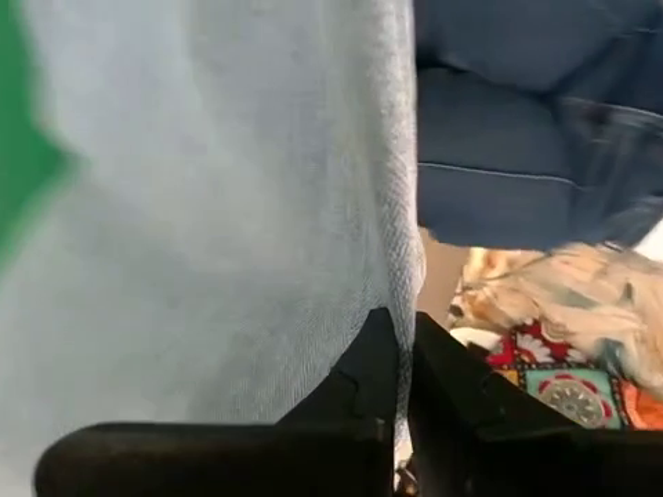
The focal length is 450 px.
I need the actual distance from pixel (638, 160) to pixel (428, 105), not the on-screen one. About 27.7 centimeters.
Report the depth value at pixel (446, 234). 58.9 centimeters.
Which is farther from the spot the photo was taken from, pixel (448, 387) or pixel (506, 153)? Probably pixel (506, 153).
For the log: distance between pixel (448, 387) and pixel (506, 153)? 48.8 centimeters
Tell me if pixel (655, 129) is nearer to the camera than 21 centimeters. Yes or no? No.
